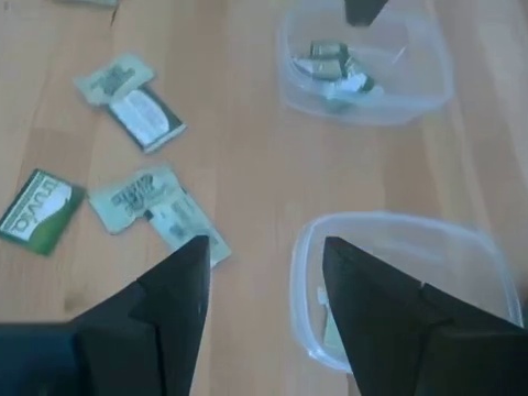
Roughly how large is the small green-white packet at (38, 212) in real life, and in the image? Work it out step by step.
Real size ≈ 5.1 cm
Edge pixels: (20, 245), (59, 178)
Apparent size = √((59 - 20)² + (245 - 178)²) = 78 px
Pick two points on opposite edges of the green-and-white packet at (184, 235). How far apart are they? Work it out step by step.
Real size ≈ 3.4 cm
Edge pixels: (170, 247), (207, 217)
Apparent size = √((207 - 170)² + (247 - 217)²) = 48 px
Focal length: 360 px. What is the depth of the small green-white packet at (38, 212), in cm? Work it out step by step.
Distance from the camera = focal length · real size / apparent size = 360 · 5.1 / 78 = 23.5 cm
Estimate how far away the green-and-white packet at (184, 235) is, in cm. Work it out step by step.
Distance from the camera = focal length · real size / apparent size = 360 · 3.4 / 48 = 25.5 cm
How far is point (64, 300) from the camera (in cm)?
22.7
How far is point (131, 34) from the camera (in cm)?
31.2
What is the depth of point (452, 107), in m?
0.34
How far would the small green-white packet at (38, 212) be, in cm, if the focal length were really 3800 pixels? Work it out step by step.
Distance from the camera = focal length · real size / apparent size = 3800 · 5.1 / 78 = 248.5 cm
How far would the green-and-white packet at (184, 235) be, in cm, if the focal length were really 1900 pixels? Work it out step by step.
Distance from the camera = focal length · real size / apparent size = 1900 · 3.4 / 48 = 134.6 cm
